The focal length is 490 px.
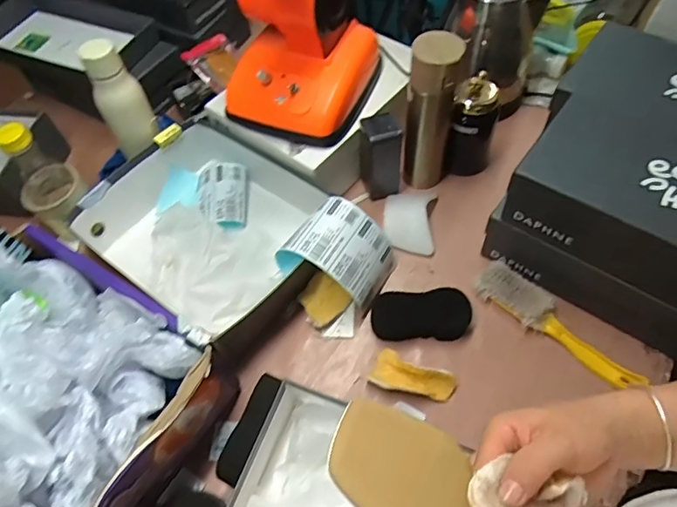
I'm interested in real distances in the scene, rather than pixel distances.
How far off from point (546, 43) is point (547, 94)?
0.294 ft

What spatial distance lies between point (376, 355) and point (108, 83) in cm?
51.5

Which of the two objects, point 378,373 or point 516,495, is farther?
point 378,373

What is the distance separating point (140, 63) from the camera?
85.6cm

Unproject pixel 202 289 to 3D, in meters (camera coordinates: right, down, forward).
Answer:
(-0.180, 0.048, 0.657)

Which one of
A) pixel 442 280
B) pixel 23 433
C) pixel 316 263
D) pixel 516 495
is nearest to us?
pixel 516 495

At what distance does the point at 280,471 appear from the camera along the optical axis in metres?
0.55

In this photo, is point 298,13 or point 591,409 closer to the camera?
point 591,409

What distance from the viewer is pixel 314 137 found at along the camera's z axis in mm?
677

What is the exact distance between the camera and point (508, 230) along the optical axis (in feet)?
2.09

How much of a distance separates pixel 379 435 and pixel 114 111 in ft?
1.96

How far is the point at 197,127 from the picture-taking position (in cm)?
76.6

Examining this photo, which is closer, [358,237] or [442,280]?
[358,237]

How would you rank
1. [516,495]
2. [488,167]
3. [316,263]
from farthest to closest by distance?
1. [488,167]
2. [316,263]
3. [516,495]

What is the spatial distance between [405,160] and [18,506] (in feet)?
2.05

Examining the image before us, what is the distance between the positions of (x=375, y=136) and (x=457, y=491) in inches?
18.33

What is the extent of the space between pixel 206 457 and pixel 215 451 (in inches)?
0.51

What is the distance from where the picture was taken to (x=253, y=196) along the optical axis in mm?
793

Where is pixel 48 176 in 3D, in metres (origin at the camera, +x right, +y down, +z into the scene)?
(-0.410, -0.109, 0.698)

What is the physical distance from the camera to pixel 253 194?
0.79m

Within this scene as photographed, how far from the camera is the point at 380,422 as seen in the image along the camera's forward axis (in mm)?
337

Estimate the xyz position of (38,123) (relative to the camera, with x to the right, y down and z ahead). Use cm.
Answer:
(-49.5, -21.5, 81.6)

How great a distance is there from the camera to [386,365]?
2.081ft
